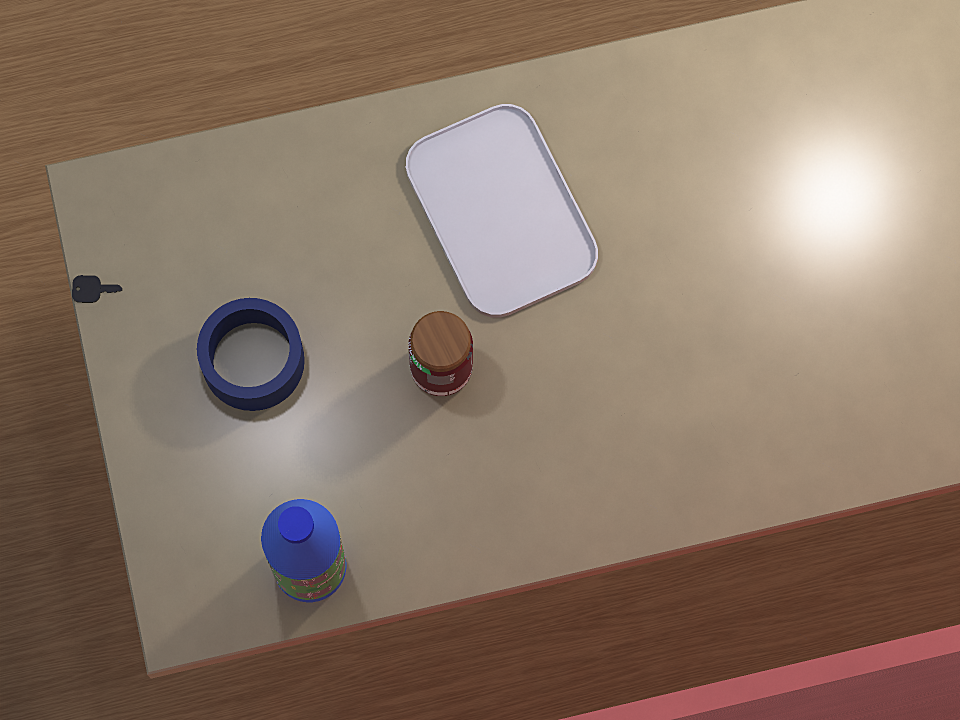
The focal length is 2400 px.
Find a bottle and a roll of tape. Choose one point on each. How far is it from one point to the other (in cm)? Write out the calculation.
Bottle: at (304, 550), depth ≈ 207.6 cm
Roll of tape: at (234, 319), depth ≈ 228.1 cm
Difference across the image ≈ 21.9 cm
Depth difference = 228.1 - 207.6 = 20.5 cm
Distance = √(difference across the image² + depth difference²) = √(21.9² + 20.5²) = 30.0 cm
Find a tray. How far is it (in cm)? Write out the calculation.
Pixel: (501, 210)
Edges: (457, 122), (545, 298)
Apparent size = √((545 - 457)² + (298 - 122)²) = 197 px
True size ≈ 19.9 cm
Distance = focal length × true size / apparent size = 2400 × 19.9 / 197 = 242.4 cm
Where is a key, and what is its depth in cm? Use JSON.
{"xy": [90, 288], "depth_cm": 231.2}
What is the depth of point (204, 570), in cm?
224.4
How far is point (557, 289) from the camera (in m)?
2.308
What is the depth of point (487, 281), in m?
2.317
